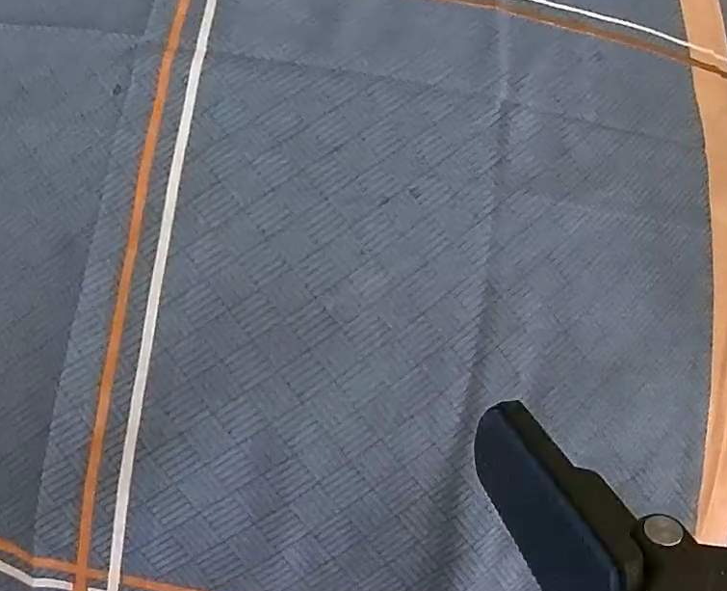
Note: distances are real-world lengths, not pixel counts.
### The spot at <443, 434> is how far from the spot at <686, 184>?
My estimate is 0.127 m.

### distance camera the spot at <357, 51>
It's about 0.183 m away.

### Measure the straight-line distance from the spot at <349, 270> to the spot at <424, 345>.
Estimated: 0.031 m.

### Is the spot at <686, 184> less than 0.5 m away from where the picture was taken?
Yes

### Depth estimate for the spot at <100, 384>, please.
0.158 m, roughly.

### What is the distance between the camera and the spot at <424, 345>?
It's about 0.174 m away.

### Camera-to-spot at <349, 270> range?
0.173 m, roughly.

